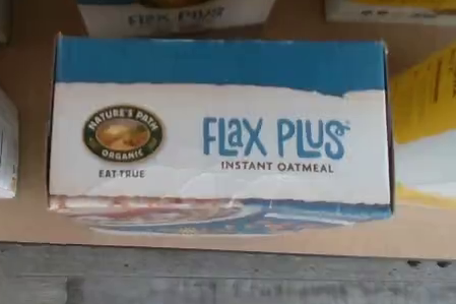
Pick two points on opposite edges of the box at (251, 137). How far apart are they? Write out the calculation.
Actual size ≈ 12.2 cm
Opposite edges: (51, 135), (388, 139)
Apparent size = sqrt((388 - 51)^2 + (139 - 135)^2) = 337 px
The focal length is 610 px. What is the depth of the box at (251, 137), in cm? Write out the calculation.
Distance from the camera = focal length * actual size / apparent size = 610 * 12.2 / 337 = 22.1 cm
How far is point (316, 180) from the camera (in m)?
0.218
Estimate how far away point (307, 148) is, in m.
0.220
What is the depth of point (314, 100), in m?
0.225
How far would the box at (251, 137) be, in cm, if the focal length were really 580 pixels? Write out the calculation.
Distance from the camera = focal length * actual size / apparent size = 580 * 12.2 / 337 = 21.0 cm
